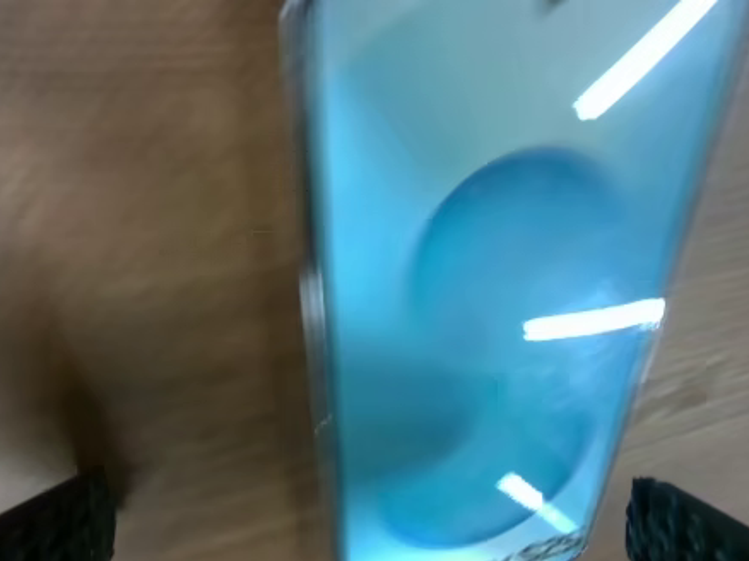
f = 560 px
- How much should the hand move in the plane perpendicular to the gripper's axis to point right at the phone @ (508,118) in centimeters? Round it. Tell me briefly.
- Jog 2cm to the right and 6cm up.
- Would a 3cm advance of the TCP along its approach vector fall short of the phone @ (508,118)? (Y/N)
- N
